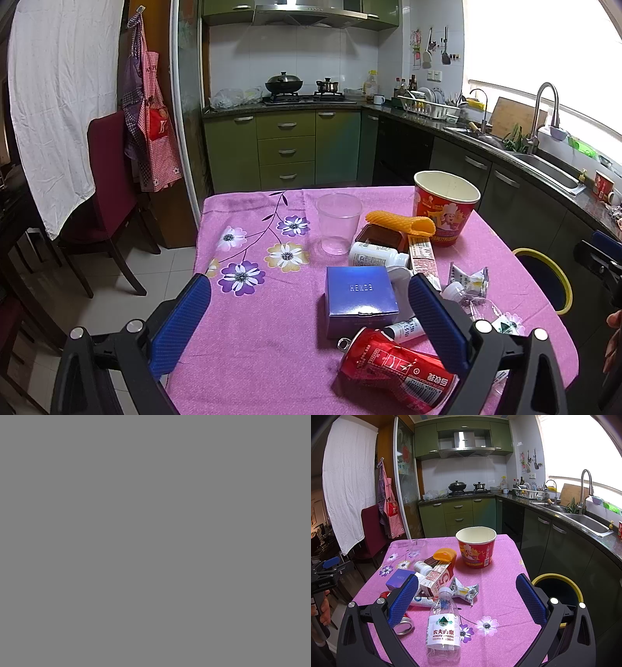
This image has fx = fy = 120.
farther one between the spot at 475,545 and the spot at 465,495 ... The spot at 465,495.
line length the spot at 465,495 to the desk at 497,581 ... 1749 mm.
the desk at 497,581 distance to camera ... 335 mm.
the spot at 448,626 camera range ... 174 mm.
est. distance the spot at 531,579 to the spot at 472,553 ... 999 mm.
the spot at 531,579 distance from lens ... 1038 mm.
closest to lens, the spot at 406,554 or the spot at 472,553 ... The spot at 472,553.
